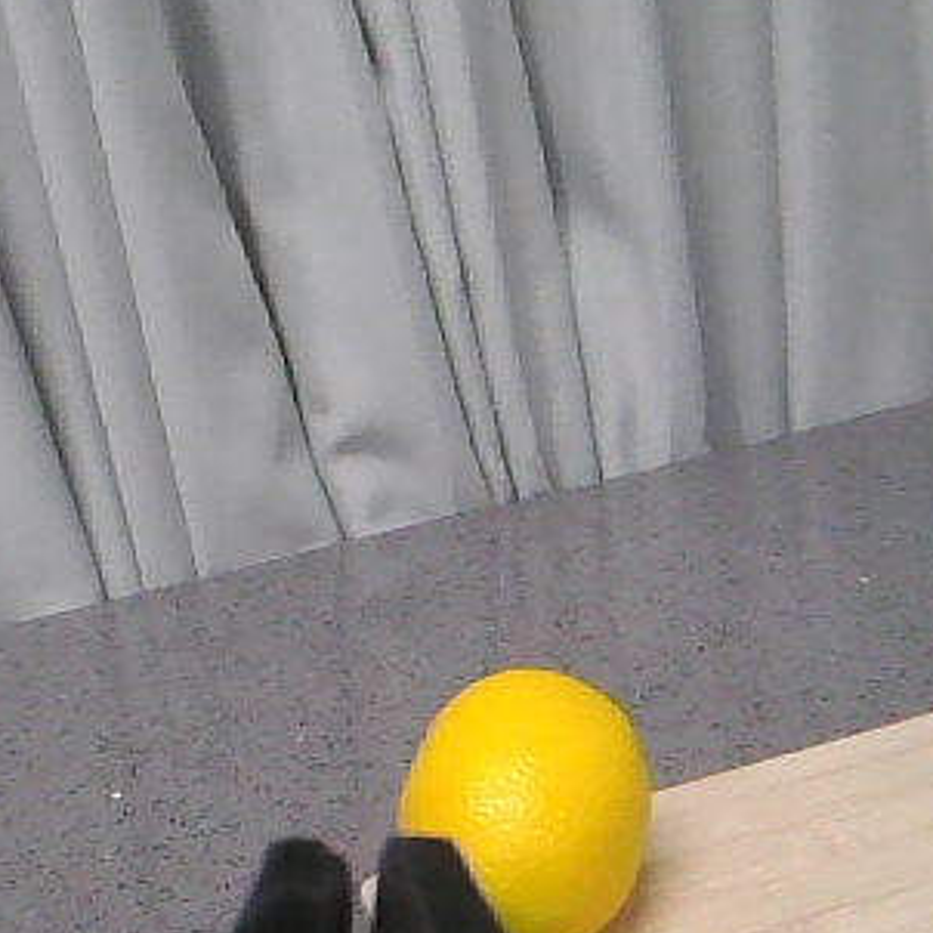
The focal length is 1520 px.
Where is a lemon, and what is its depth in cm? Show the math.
Pixel: (529, 773)
Endpoints: (449, 702), (630, 892)
Span in pixels = √((630 - 449)² + (892 - 702)²) = 262 px
True span ≈ 6.7 cm
Depth = focal length · true span / span in pixels = 1520 · 6.7 / 262 = 38.9 cm
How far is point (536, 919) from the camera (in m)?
0.379
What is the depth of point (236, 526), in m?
0.760
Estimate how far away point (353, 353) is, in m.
0.746
